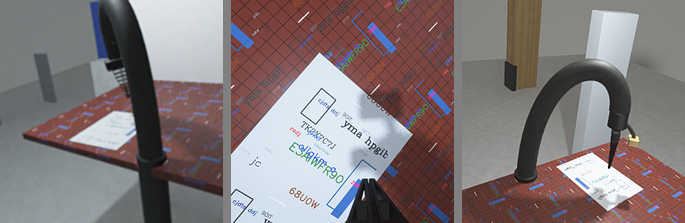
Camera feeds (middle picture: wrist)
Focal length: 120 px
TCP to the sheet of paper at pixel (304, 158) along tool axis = 9 cm
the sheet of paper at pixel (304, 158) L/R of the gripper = left
